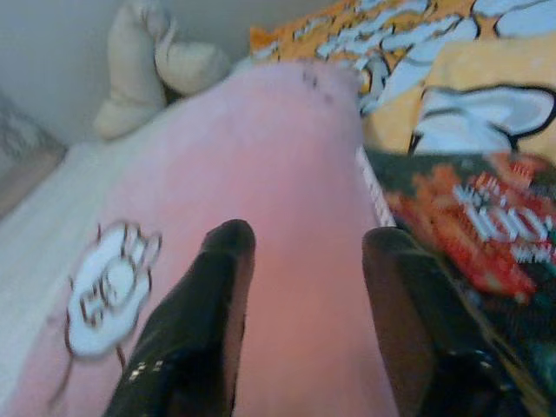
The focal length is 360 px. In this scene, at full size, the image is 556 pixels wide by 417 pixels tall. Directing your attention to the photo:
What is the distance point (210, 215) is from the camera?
7.95 inches

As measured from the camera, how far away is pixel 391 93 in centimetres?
47.6

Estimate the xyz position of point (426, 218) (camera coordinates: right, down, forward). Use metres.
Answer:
(0.085, 0.004, 0.205)

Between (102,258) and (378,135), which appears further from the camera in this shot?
(378,135)

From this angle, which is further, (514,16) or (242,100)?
(514,16)

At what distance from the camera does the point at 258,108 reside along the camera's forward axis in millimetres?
283

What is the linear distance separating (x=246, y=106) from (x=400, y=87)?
0.913 ft

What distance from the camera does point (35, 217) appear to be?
2.605ft

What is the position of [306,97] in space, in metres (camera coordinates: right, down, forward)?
(0.020, -0.094, 0.287)

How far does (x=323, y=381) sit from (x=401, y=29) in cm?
69.3

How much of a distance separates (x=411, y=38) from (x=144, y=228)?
58.4cm

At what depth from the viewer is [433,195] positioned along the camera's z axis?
215 mm

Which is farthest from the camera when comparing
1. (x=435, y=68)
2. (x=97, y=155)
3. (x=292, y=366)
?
(x=97, y=155)

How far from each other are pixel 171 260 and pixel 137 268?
0.068 ft

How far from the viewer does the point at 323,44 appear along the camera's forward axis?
809 mm

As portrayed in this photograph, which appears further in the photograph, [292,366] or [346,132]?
[346,132]

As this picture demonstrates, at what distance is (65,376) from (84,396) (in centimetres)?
1.7

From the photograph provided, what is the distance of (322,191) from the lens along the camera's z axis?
209 millimetres

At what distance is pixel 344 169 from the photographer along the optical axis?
22.7 cm

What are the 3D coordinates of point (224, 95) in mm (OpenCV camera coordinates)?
(-54, -109, 327)

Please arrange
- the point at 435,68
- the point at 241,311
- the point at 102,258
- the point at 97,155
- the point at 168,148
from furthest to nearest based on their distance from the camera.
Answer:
the point at 97,155 > the point at 435,68 > the point at 168,148 > the point at 102,258 > the point at 241,311

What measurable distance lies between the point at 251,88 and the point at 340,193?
16.5 centimetres

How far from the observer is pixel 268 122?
26.2 cm
